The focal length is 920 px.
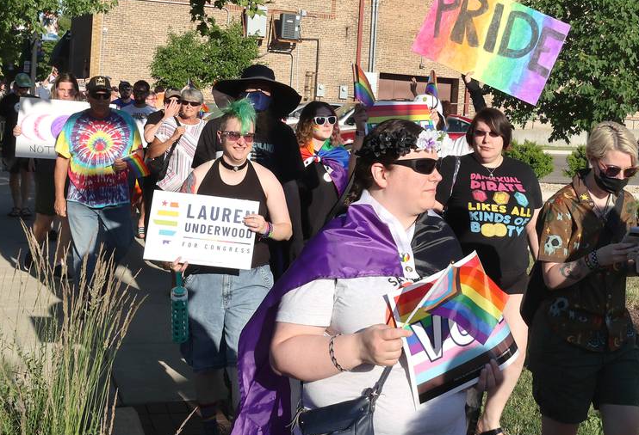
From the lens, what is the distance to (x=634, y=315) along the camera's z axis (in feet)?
28.6

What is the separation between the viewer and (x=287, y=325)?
9.68ft

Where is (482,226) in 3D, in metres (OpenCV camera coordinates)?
(0.93, 0.05, 5.25)

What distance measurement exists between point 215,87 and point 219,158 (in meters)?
1.12

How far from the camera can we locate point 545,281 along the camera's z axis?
4.38m

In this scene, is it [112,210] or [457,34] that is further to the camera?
[112,210]

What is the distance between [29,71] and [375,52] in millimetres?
14806

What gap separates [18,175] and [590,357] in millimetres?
9635

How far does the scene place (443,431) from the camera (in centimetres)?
304

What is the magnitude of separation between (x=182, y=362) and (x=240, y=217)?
202 centimetres

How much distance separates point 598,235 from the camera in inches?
172

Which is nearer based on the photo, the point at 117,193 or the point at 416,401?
the point at 416,401

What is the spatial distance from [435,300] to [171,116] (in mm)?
5569

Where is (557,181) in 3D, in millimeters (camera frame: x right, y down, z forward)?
(5864, -880, 22688)

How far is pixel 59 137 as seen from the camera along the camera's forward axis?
7574 mm

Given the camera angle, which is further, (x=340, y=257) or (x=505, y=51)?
(x=505, y=51)

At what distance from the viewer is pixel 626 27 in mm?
12533

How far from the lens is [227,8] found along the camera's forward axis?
1393 inches

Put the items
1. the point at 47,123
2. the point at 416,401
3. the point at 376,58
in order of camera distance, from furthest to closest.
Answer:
1. the point at 376,58
2. the point at 47,123
3. the point at 416,401

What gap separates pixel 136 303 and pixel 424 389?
5896mm

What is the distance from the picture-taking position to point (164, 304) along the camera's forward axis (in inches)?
325

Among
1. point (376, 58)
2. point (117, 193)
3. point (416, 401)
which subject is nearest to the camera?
point (416, 401)

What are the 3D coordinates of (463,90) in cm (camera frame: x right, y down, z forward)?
(644, -567, 4114)
